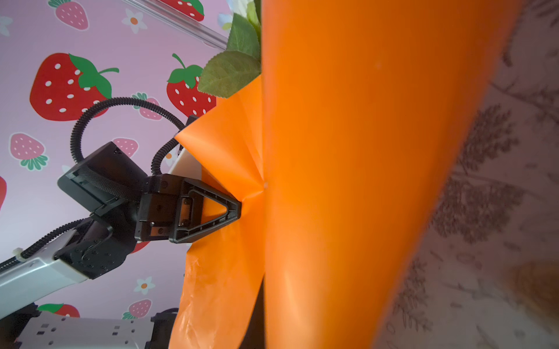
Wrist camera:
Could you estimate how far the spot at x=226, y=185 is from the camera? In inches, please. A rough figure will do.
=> 8
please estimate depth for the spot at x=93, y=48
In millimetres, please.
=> 570
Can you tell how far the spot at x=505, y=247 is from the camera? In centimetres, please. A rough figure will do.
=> 11
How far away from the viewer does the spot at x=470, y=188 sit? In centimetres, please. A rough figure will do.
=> 12
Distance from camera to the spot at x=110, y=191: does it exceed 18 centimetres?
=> Yes.
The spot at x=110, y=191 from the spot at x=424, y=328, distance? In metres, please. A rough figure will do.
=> 0.32
